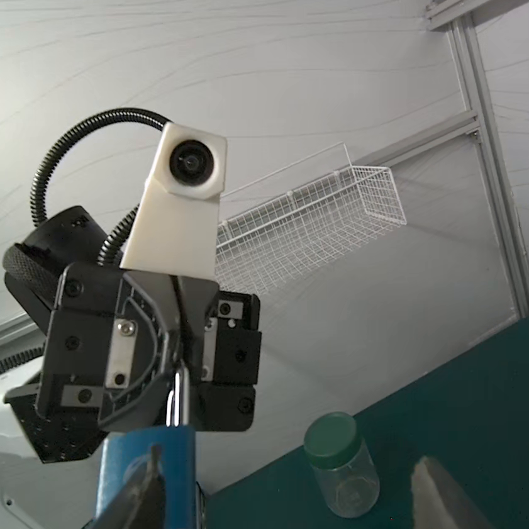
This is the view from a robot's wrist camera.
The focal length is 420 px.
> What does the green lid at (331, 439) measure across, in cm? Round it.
About 8 centimetres
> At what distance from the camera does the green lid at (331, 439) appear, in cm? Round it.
About 59 centimetres
